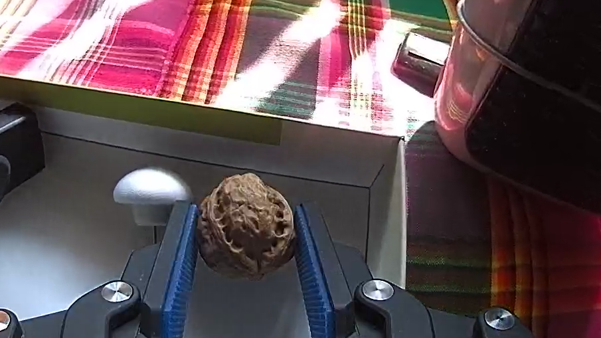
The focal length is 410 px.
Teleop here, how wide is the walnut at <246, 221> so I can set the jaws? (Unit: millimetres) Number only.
26
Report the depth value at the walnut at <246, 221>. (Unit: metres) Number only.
0.106
